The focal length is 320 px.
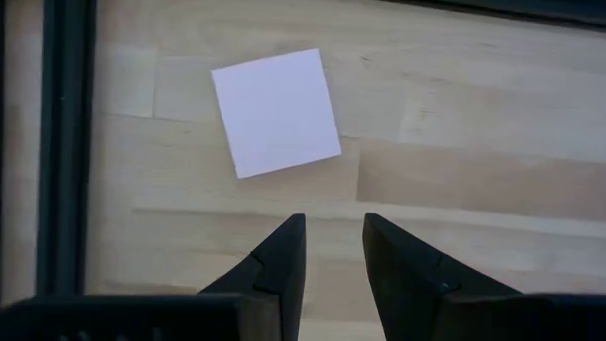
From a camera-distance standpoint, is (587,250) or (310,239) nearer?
(310,239)

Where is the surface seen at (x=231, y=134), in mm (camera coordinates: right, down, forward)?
(-49, -25, 222)

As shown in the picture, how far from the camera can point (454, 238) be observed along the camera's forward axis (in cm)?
25.2

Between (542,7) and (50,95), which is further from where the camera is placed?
(542,7)

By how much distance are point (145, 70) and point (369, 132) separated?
16.1 centimetres

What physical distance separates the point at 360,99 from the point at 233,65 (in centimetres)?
9.2

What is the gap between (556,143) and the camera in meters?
0.253

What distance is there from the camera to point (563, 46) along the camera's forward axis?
246 mm

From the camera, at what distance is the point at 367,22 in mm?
230

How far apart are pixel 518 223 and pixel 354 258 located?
0.136m

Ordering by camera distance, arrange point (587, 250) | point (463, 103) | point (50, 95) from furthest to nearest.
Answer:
point (587, 250) → point (463, 103) → point (50, 95)

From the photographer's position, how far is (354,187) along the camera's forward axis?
0.240m

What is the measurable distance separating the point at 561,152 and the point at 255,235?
9.78 inches

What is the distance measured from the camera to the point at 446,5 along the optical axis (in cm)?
23.4

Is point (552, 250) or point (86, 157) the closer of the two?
point (86, 157)

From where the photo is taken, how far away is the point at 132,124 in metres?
0.220

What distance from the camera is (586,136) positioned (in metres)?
0.256

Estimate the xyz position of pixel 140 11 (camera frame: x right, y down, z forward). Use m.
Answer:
(-0.108, -0.105, 0.214)

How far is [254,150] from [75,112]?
4.50 inches

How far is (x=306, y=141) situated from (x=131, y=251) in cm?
14.7

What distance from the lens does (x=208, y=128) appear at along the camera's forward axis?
0.740ft

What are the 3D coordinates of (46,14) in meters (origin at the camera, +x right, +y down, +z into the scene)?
(-0.154, -0.094, 0.194)

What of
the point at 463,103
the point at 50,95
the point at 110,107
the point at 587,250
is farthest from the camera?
the point at 587,250
